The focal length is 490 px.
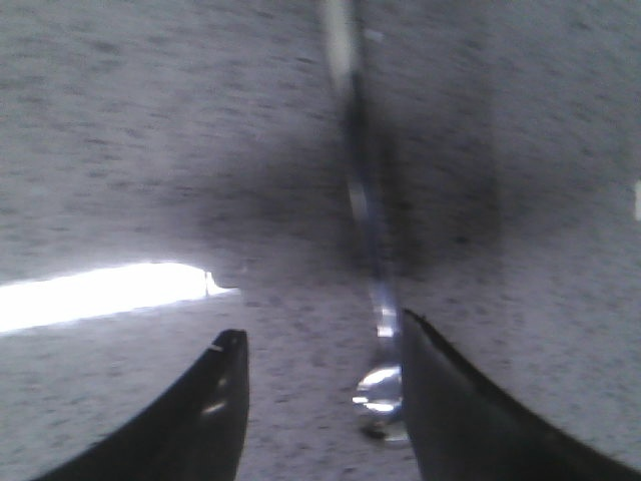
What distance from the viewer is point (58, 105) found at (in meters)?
0.167

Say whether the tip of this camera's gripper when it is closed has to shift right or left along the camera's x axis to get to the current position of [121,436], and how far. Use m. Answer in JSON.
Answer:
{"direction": "left", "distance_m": 0.032}

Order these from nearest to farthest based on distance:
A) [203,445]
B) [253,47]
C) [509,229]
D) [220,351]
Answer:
[203,445] < [220,351] < [253,47] < [509,229]

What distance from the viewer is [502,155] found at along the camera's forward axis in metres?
0.187

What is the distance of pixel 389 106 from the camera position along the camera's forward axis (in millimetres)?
179

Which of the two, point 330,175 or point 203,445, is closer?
point 203,445

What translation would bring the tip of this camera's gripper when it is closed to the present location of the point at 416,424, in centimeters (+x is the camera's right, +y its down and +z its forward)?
(1.6, 0.5, -2.3)

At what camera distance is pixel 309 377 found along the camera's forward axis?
0.193 meters

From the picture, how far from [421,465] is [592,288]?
0.142 metres

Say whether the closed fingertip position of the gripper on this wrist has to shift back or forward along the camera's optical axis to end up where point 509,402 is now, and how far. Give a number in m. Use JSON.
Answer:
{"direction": "back", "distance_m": 0.037}

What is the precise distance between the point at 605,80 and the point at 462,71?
0.056 metres

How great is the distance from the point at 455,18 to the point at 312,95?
0.189 feet

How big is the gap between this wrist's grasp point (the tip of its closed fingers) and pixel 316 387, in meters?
0.083

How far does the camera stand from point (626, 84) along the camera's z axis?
0.187 m

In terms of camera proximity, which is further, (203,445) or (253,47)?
(253,47)

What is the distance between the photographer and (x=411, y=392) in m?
0.096

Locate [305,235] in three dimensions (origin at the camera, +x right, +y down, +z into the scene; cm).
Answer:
(-0.4, 0.3, 18.4)

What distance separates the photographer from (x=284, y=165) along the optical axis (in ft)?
0.585

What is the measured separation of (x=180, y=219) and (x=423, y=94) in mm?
99

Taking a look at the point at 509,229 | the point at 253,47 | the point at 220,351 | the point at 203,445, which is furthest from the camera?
the point at 509,229

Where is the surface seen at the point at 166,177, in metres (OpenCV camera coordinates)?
(-0.053, -0.018, 0.174)

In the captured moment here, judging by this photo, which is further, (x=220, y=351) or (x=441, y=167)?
(x=441, y=167)

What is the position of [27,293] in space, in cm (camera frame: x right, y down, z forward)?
(-10.3, 2.3, 17.6)

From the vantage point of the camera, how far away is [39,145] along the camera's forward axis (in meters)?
0.169

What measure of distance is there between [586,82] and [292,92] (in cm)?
11.0

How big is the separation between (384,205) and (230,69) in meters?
0.073

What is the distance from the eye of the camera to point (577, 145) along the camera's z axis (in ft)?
0.621
